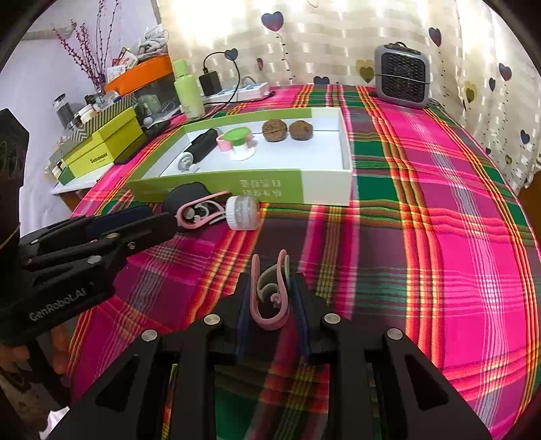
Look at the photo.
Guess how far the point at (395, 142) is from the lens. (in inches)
8.5
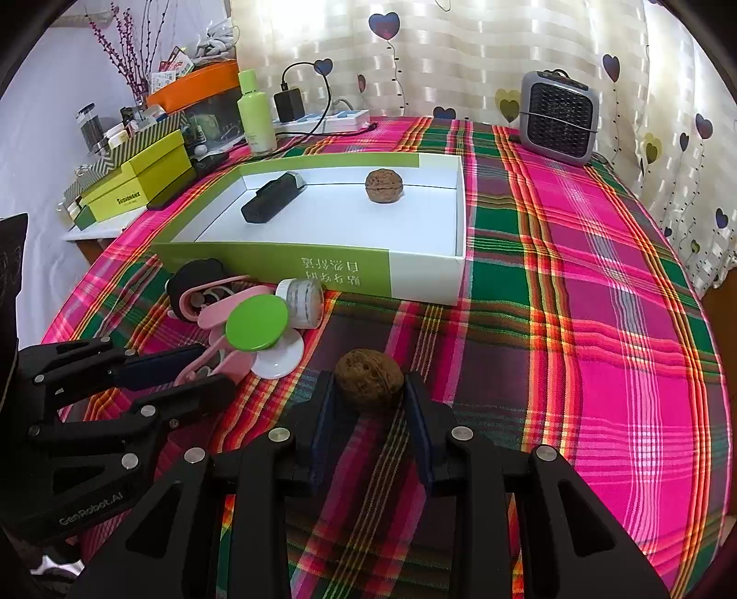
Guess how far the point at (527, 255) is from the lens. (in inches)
6.9
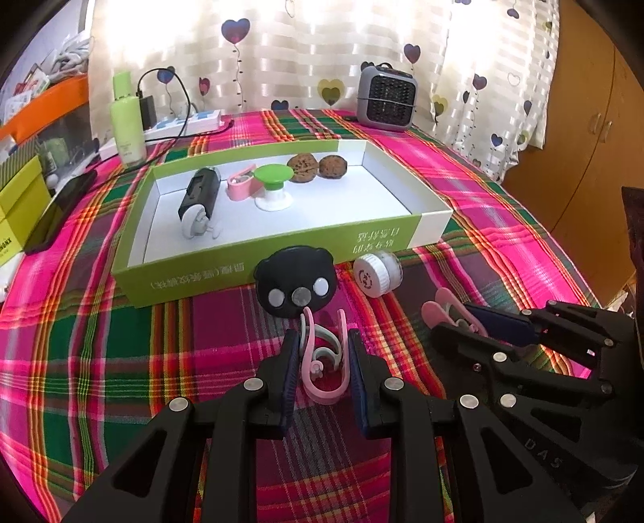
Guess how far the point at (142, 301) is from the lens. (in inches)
4.9
